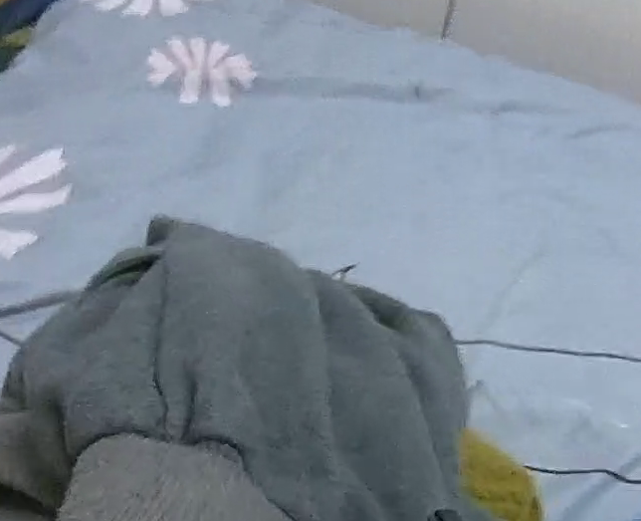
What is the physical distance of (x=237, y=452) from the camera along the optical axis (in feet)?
0.453

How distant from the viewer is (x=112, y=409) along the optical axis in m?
0.140

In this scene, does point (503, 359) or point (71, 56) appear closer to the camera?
point (503, 359)

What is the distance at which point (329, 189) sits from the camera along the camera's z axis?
0.597 meters

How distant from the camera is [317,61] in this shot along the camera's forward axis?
818 millimetres

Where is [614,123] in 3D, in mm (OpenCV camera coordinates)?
(338, -167, 811)

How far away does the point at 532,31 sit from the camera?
4.061 ft

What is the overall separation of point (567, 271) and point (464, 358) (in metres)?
0.151

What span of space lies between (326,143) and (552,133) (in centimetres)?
25.8

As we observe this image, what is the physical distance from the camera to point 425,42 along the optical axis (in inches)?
36.21

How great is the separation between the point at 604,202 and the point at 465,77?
26.1 cm

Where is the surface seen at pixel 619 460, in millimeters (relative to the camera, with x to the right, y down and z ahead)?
(170, 110, 386)

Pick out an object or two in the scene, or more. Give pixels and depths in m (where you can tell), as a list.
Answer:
- pale blue daisy-print quilt (581, 197): 0.651 m
- grey fleece garment (253, 396)

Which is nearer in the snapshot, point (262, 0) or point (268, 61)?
point (268, 61)

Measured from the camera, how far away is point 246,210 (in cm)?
55.1

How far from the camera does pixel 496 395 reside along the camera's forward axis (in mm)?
424

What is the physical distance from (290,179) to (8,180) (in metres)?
0.224

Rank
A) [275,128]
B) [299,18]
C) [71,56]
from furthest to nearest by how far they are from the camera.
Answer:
[299,18], [71,56], [275,128]
